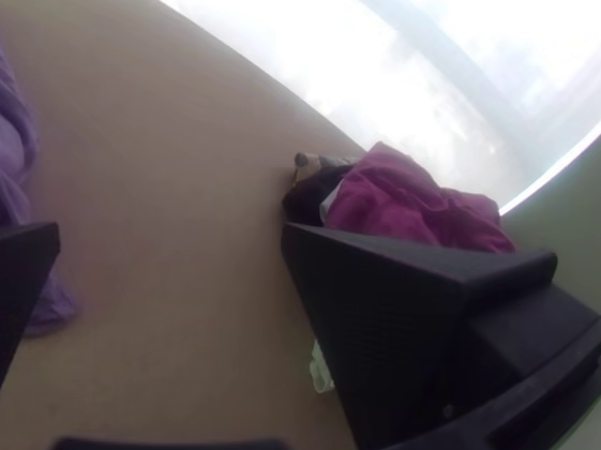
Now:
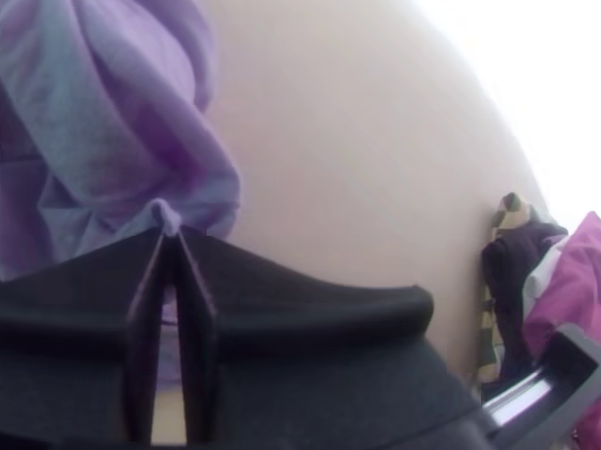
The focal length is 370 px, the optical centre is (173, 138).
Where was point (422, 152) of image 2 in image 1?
[207, 147]
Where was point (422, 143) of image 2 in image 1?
[206, 141]
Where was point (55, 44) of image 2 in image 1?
out of view
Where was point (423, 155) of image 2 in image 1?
[208, 149]
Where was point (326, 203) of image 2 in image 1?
[129, 197]
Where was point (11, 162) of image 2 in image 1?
out of view
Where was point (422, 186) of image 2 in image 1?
[210, 170]
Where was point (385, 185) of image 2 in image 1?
[175, 177]
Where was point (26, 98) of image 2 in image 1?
out of view
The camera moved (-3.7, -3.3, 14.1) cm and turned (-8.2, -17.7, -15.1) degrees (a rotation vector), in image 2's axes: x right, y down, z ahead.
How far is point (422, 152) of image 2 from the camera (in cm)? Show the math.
Same point in image 1: (207, 147)
Lens distortion: too large to triangulate
Depth: about 25.7 cm
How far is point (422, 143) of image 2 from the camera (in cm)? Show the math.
Same point in image 1: (206, 141)
Lens distortion: too large to triangulate
Depth: about 26.1 cm
